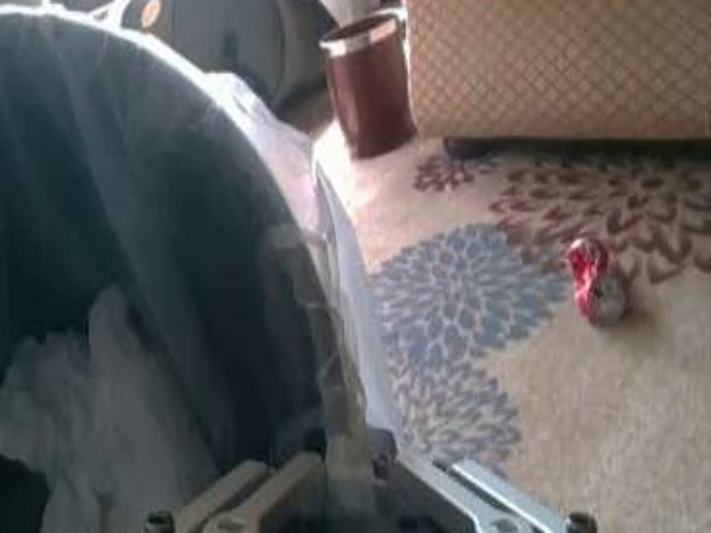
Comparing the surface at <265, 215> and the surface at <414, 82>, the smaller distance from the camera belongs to the surface at <265, 215>.
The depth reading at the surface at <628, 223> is 104.8 centimeters.
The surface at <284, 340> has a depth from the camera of 19.8 centimeters.
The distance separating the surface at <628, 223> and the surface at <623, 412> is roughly 36.9 centimeters.
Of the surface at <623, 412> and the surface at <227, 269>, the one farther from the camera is the surface at <623, 412>.
